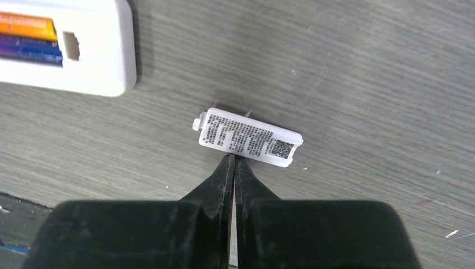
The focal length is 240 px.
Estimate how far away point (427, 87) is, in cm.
12.0
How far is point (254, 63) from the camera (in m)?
0.124
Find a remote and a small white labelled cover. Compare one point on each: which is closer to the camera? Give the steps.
Remote: at (67, 50), depth ≈ 11.0 cm
Small white labelled cover: at (249, 137), depth ≈ 13.6 cm
Depths: 11.0 < 13.6
Closer: remote
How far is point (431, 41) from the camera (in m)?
0.111
